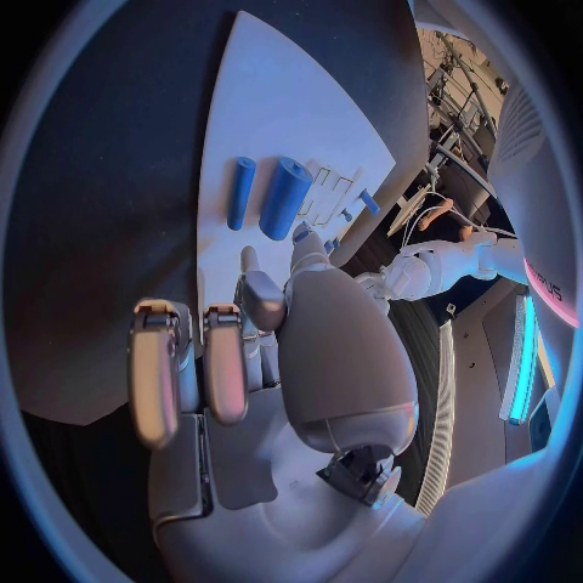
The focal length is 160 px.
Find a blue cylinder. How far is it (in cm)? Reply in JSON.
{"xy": [290, 182], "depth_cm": 11.9}
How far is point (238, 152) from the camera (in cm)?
9.9
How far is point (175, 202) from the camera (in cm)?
9.5
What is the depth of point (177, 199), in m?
0.096
